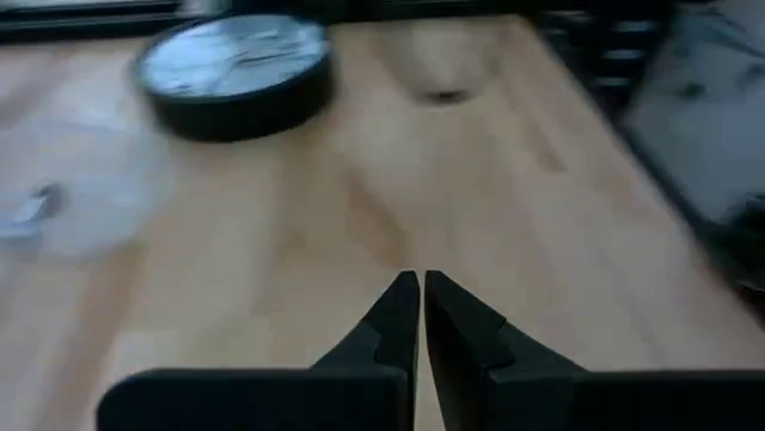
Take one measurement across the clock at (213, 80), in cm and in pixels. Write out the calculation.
Actual size ≈ 17.1 cm
Opposite edges: (142, 89), (331, 66)
Size in the image = √((331 - 142)² + (89 - 66)²) = 190 px
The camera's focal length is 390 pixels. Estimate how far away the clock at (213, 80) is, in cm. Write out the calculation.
Distance from the camera = focal length · actual size / size in the image = 390 · 17.1 / 190 = 35.1 cm
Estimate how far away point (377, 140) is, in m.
0.34
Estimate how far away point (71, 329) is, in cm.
22.9
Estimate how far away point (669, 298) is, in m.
0.23
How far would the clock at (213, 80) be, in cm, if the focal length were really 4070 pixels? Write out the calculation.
Distance from the camera = focal length · actual size / size in the image = 4070 · 17.1 / 190 = 366.3 cm
